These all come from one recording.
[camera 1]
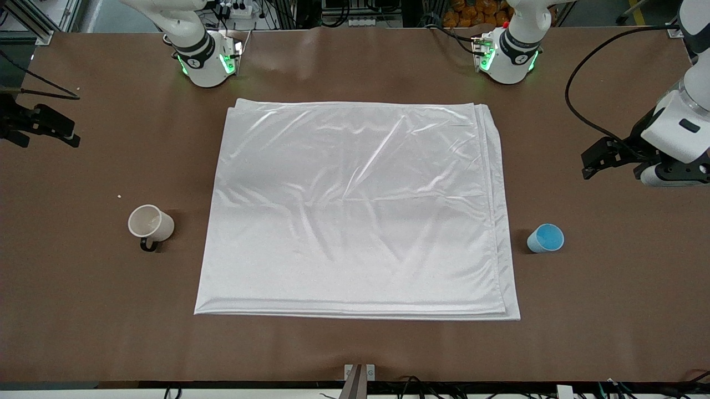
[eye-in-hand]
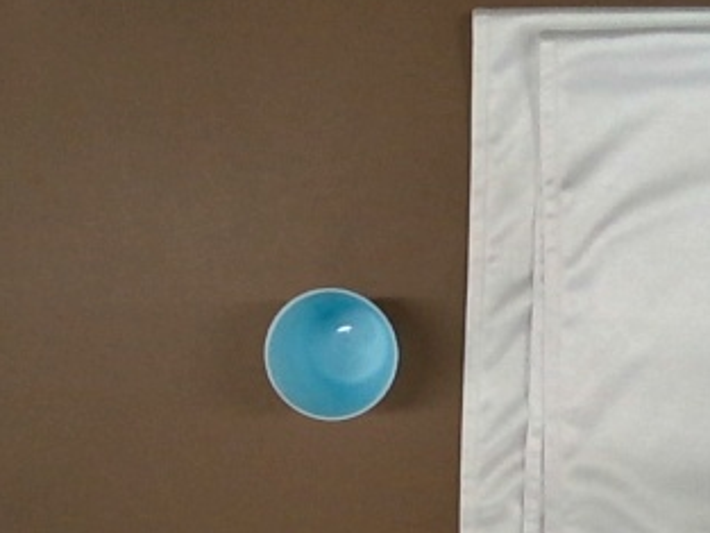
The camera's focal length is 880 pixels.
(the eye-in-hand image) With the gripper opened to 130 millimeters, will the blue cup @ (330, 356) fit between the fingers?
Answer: Yep
